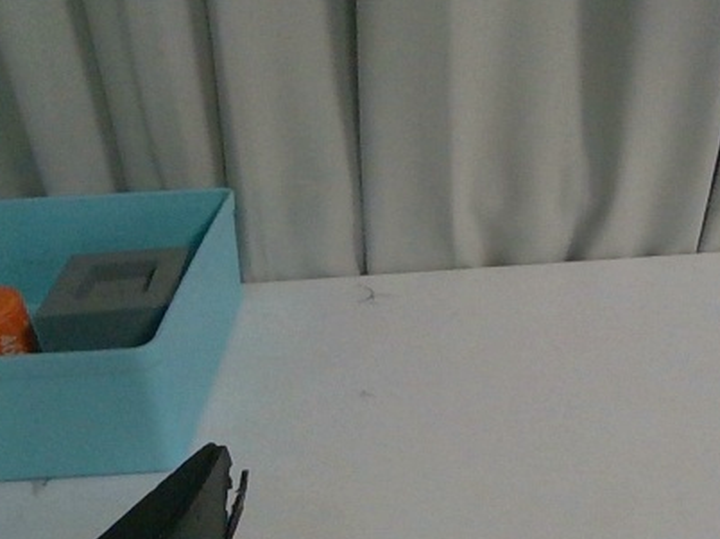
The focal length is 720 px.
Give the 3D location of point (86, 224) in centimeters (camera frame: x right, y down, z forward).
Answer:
(-23.2, -3.8, 63.8)

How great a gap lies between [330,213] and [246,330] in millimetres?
128

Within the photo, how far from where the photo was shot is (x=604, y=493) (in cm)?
42.3

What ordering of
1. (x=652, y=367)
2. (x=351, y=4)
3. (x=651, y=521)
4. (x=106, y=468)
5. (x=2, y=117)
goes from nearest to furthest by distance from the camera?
1. (x=651, y=521)
2. (x=106, y=468)
3. (x=652, y=367)
4. (x=351, y=4)
5. (x=2, y=117)

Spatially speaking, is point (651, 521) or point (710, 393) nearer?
point (651, 521)

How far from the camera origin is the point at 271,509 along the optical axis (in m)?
0.439

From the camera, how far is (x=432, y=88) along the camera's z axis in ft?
1.878

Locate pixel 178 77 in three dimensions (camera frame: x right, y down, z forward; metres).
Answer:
(-0.140, -0.149, 0.576)

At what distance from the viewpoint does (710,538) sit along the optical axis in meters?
0.386

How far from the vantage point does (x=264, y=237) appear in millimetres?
656

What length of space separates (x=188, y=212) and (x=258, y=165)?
73 millimetres

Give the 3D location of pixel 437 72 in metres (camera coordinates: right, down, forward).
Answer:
(0.062, -0.156, 0.565)

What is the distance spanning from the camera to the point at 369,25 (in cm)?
55.0

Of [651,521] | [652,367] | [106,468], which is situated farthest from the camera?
[652,367]

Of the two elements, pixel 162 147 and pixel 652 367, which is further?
pixel 162 147

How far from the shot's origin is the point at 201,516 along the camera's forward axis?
9.0cm

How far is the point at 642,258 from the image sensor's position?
0.669 metres

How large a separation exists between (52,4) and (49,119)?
89 mm

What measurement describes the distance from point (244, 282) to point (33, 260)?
0.182 m

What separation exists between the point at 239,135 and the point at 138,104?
0.266 ft

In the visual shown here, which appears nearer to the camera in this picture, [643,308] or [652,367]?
[652,367]

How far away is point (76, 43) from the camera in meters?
0.578
